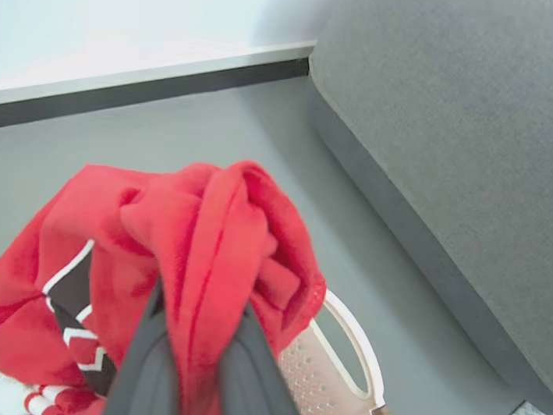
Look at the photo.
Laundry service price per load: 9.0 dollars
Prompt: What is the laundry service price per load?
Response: The laundry service costs 9.0 dollars per load.

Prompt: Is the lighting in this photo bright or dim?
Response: Bright.

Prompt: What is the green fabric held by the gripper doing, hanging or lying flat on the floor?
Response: The fabric is red, and it's bunched up in the gripper.

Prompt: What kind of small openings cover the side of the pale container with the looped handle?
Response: Holes

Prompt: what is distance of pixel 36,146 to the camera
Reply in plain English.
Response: Pixel 36,146 has a depth from the camera of 473mm.

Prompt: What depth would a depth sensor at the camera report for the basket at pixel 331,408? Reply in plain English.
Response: The basket at pixel 331,408 is at a depth of 328mm.

